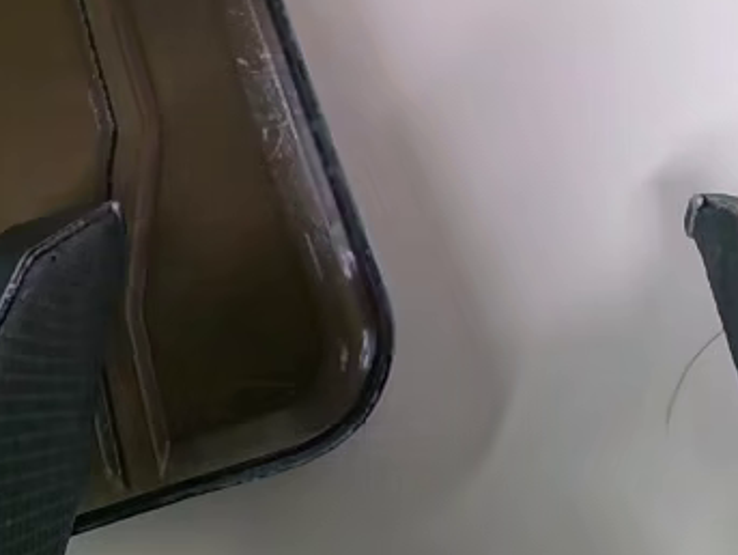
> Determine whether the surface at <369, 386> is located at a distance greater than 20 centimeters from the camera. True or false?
False
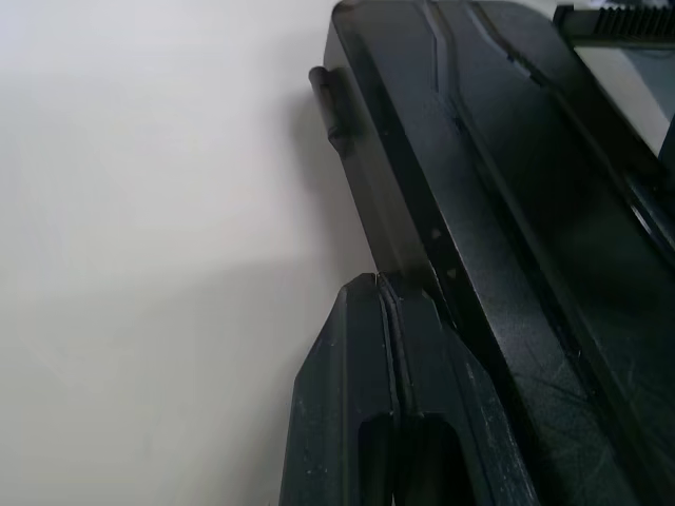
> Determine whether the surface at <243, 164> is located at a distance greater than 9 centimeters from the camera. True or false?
True
